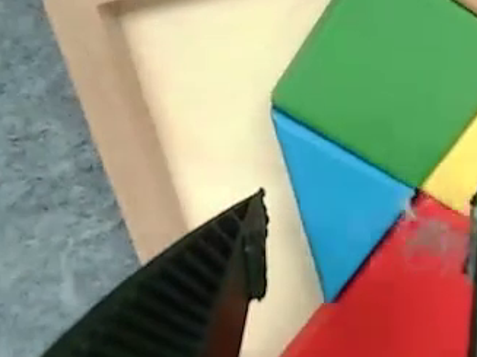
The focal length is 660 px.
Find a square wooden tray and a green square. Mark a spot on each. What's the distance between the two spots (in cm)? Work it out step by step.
Square wooden tray: pixel (178, 25), depth: about 13.0 cm
Green square: pixel (396, 69), depth: about 12.4 cm
Difference in the image plane: about 4.3 cm
Depth difference = 13.0 - 12.4 = 0.6 cm
Total distance = sqrt(difference in the image plane^2 + depth difference^2) = sqrt(4.3^2 + 0.6^2) = 4.3 cm
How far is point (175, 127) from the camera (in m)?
0.139
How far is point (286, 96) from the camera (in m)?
0.127
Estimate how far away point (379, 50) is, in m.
0.123
